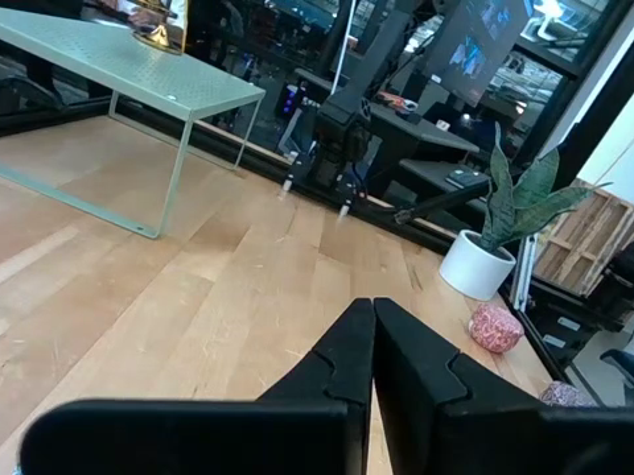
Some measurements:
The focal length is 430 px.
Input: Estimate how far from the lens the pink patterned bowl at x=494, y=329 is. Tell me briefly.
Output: Depth: 51.8 centimeters.
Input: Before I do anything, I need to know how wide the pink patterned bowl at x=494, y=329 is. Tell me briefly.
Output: 6.1 centimeters or so.
